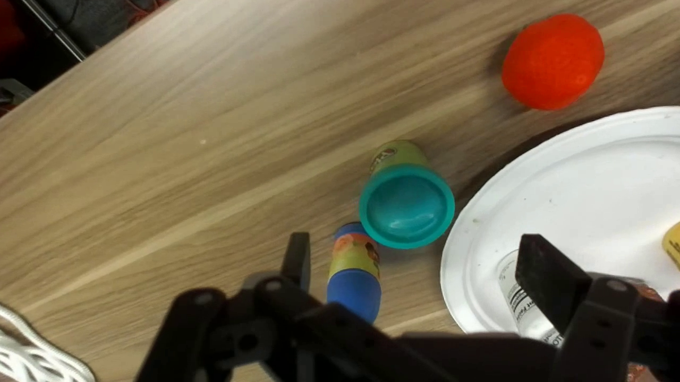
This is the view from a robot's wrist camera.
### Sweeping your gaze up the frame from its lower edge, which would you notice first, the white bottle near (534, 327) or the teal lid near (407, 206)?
the white bottle

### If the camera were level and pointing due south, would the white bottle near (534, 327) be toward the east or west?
west

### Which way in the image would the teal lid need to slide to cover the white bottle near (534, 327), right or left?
right

